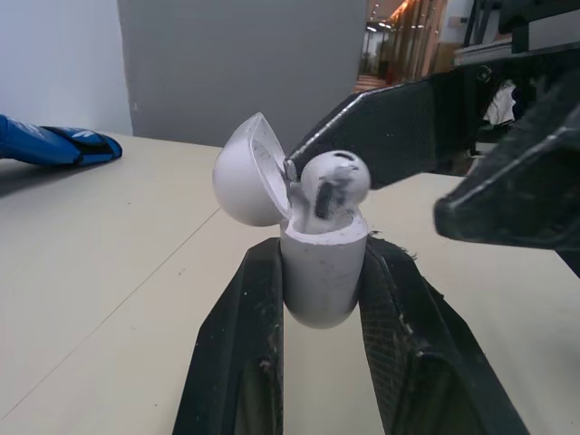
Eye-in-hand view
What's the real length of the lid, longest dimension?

2.4 centimeters

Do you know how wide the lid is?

1.5 centimeters

